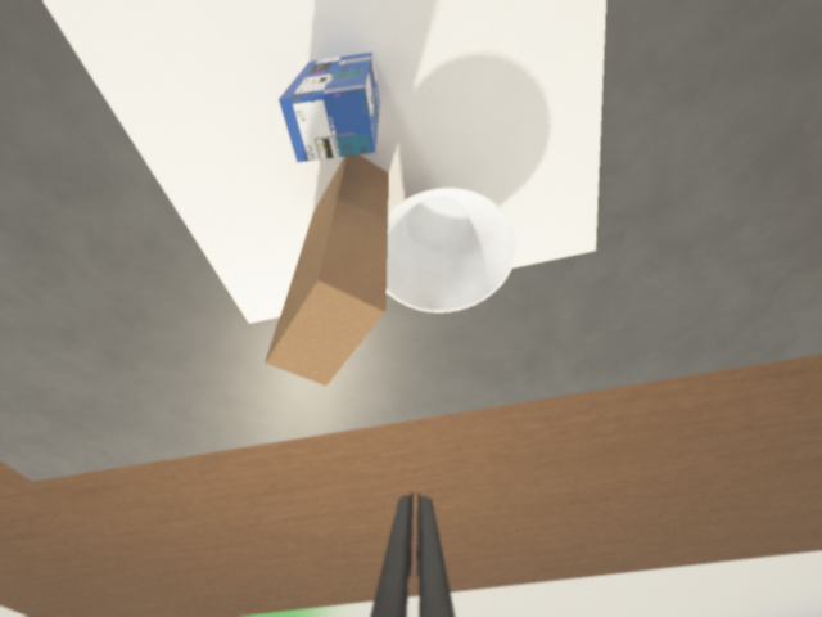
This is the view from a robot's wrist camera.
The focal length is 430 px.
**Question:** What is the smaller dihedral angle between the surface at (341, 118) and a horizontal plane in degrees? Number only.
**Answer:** 0

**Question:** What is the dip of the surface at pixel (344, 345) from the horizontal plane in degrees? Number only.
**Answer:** 0

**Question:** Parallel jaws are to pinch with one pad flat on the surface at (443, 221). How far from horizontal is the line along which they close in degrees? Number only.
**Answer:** 90

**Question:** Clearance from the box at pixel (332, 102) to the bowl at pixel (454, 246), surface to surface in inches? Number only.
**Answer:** 2.7

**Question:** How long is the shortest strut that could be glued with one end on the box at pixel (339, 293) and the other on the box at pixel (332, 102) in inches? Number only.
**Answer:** 1.5

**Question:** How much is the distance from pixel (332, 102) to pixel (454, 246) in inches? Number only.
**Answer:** 10.3

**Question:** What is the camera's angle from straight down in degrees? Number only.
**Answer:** 39

